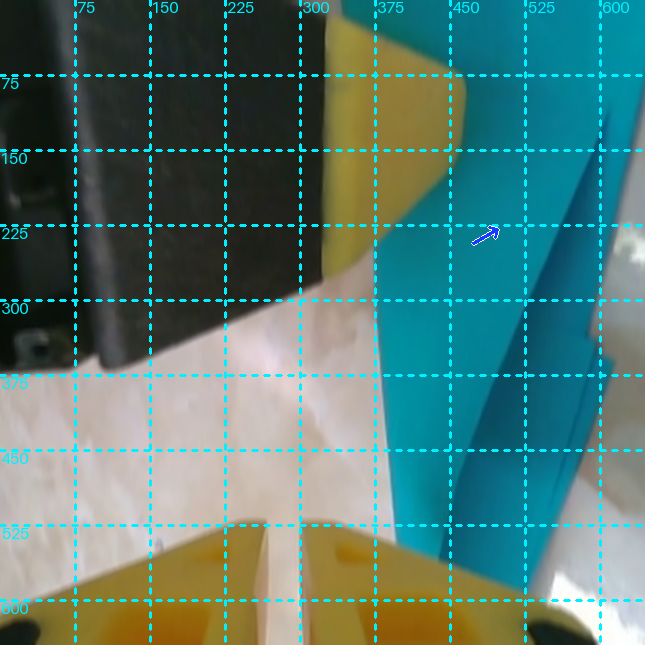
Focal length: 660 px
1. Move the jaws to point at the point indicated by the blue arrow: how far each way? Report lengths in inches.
right: 1.5 inches, up: 1.3 inches
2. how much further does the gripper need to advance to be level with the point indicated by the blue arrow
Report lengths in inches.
1.8 inches
